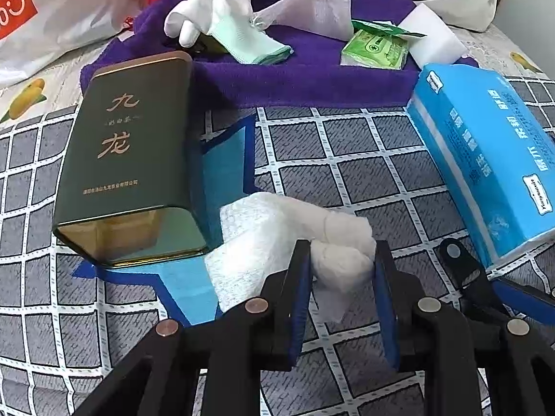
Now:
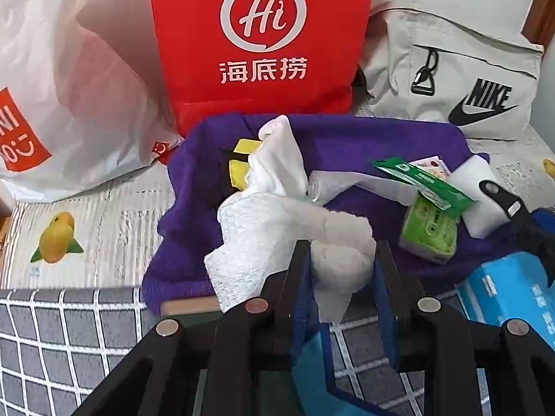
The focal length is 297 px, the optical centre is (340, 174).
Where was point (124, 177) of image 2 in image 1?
[96, 44]
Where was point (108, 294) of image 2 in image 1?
[56, 113]
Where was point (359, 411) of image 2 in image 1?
hidden
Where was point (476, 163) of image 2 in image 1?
[425, 11]
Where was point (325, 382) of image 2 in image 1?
[244, 178]
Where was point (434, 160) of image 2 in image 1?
[386, 23]
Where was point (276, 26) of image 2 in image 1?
out of view
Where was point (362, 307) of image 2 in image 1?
[296, 109]
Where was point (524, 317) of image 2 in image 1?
[481, 113]
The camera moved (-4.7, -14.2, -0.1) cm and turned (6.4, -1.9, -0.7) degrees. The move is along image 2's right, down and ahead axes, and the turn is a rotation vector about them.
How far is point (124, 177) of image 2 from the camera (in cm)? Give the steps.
In image 1: (96, 44)
Lens distortion: too large to triangulate
Estimated depth ≈ 28.3 cm
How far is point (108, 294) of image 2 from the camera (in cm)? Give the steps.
In image 1: (56, 113)
Lens distortion: too large to triangulate
Estimated depth ≈ 18.1 cm
